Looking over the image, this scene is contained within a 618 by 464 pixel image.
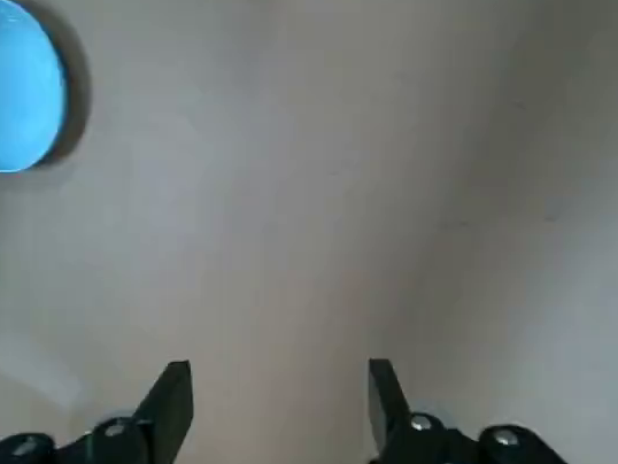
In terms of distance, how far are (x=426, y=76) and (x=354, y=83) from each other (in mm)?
66

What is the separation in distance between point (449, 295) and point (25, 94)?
0.530 meters

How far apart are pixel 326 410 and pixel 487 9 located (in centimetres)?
42.7

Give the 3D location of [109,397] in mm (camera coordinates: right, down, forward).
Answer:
(-262, 218, 587)

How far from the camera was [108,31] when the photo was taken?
472 mm

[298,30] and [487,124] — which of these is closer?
[487,124]

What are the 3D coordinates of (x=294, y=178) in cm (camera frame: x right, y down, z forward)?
(-1.5, -5.4, 45.0)

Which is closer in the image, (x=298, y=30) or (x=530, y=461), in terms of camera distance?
(x=530, y=461)

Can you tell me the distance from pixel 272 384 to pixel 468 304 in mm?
234

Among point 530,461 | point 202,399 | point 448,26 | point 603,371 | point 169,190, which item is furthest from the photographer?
point 202,399

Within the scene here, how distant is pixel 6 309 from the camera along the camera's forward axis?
0.608 metres

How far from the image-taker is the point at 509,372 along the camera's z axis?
1.411 feet

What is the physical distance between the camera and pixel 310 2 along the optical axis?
1.332 ft

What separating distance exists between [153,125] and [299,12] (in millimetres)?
199

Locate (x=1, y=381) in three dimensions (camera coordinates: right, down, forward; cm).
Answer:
(-44.3, 21.6, 64.1)

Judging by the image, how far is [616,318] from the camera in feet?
1.290

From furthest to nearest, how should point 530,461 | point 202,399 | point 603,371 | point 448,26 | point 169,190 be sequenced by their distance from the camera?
point 202,399, point 169,190, point 603,371, point 448,26, point 530,461

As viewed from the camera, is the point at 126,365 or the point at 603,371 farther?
the point at 126,365

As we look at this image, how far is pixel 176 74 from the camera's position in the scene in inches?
18.12

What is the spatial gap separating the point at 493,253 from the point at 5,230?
1.947 ft

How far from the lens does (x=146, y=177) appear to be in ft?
1.637

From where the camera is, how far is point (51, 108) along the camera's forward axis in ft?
1.655

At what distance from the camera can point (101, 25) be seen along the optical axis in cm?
47.3
